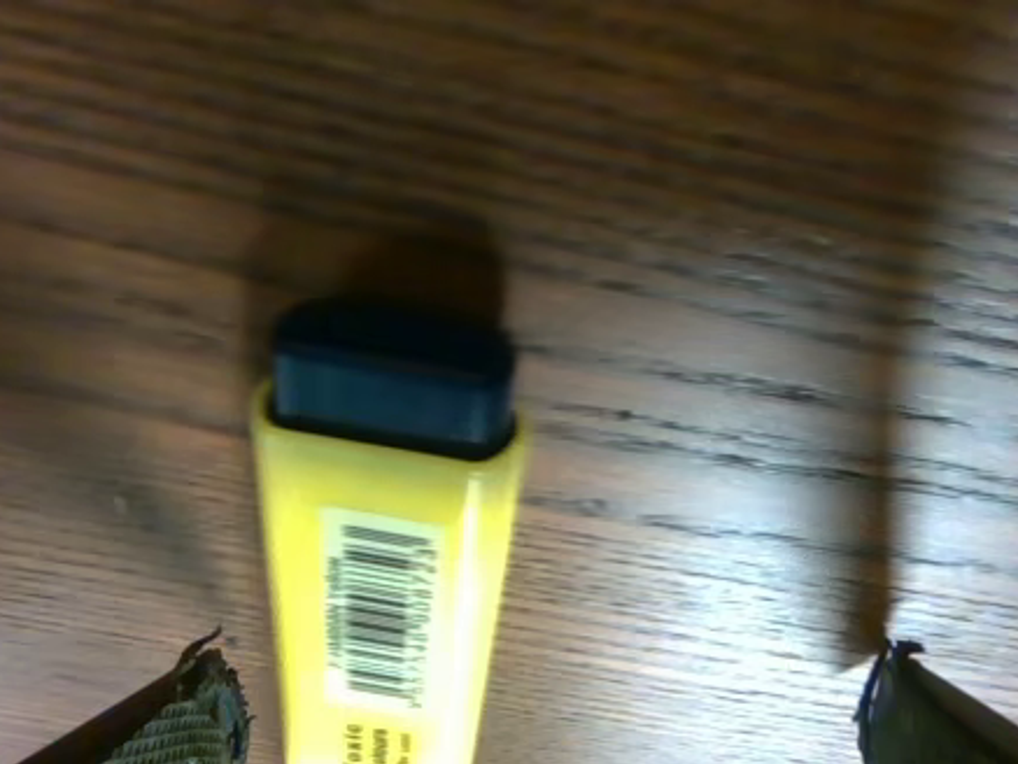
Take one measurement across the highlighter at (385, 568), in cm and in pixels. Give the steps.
Physical size ≈ 2.5 cm
Edges: (269, 568), (504, 568)
Apparent size = 504 - 269 = 235 px
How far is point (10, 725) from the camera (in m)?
0.126
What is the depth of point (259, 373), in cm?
8.0
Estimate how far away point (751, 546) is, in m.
0.090
